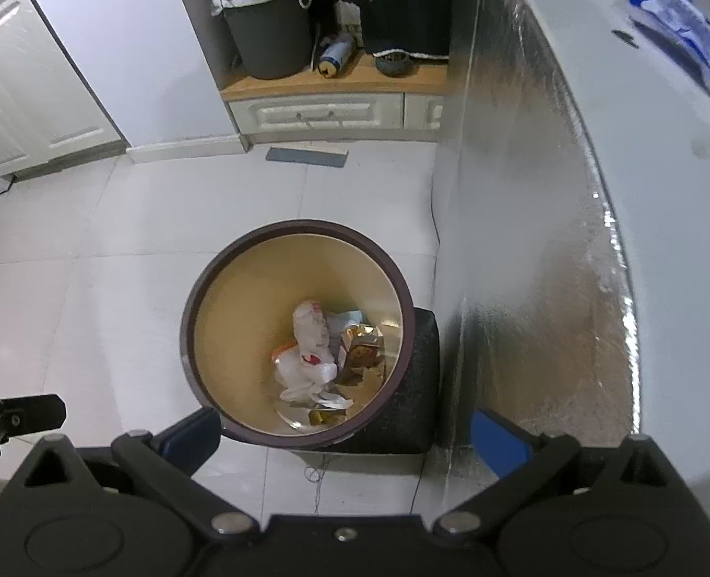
What's the distance from my viewpoint to the gold-topped carton near <362, 349>? Answer: About 555 mm from the camera.
What's the distance from my viewpoint to the foil-sided white counter near <654, 162>? Answer: About 158 mm from the camera.
What's the distance from my viewpoint to the spot at <295, 264>? Answer: About 488 mm from the camera.
What's the distance from my viewpoint to the spot at <80, 493>? Answer: About 51 mm from the camera.
What's the distance from my viewpoint to the crumpled white plastic bag near <311, 342>? Answer: About 562 mm from the camera.
What's the distance from my viewpoint to the black textured block near <409, 401>? Answer: About 597 mm from the camera.
The spot at <173, 349> vs the spot at <468, 223>, which is nearer the lens? Answer: The spot at <468, 223> is in front.
Tell me the distance from the viewpoint to the spot at <168, 121>. Answer: Somewhere near 1048 mm.
